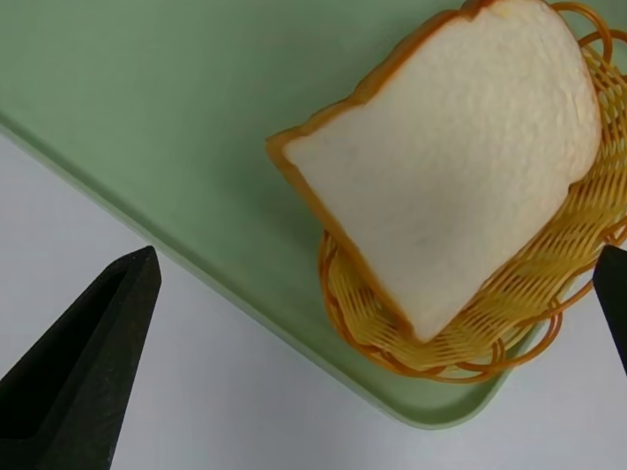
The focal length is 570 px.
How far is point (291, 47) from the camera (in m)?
0.301
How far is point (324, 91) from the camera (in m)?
0.299
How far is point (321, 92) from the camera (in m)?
0.299
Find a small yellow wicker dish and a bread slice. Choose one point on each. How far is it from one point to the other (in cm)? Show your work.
Small yellow wicker dish: at (467, 354), depth ≈ 24.7 cm
Bread slice: at (432, 165), depth ≈ 22.8 cm
Gap in the image plane ≈ 8.0 cm
Depth gap = 24.7 − 22.8 = 1.9 cm
Total distance = √(gap in the image plane² + depth gap²) = √(8.0² + 1.9²) = 8.2 cm
